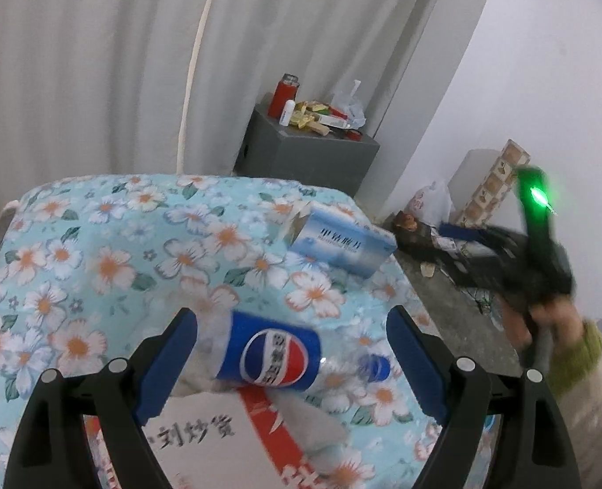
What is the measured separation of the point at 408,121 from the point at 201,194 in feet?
3.826

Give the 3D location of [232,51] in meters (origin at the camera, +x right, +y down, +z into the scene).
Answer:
(-0.237, -0.684, 0.765)

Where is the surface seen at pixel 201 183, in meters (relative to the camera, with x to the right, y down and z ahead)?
(-0.162, -0.100, 0.415)

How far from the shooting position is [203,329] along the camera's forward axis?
0.823 feet

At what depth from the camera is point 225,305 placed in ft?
0.915

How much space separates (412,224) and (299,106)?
0.803 metres

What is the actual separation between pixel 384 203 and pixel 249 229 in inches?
45.74

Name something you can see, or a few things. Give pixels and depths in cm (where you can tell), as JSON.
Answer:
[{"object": "crushed Pepsi bottle", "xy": [278, 358], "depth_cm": 19.0}, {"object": "grey cabinet", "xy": [305, 153], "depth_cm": 99.9}, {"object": "blue-and-white carton", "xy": [342, 246], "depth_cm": 35.2}, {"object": "light-blue floral tablecloth", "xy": [84, 242], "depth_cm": 25.8}, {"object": "white curtain", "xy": [84, 70]}, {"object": "red-and-white printed package", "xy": [212, 457], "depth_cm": 14.2}]

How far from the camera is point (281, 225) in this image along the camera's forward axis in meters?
0.400

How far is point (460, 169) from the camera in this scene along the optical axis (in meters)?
1.485

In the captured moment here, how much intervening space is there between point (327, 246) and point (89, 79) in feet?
3.175

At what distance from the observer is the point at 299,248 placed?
0.360 metres

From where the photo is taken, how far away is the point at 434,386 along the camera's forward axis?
0.071m

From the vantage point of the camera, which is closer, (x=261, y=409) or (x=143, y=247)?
(x=261, y=409)

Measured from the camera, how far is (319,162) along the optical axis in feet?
3.536

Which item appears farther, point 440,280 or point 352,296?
point 440,280

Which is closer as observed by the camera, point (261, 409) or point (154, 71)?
point (261, 409)

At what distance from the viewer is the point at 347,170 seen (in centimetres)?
120.5
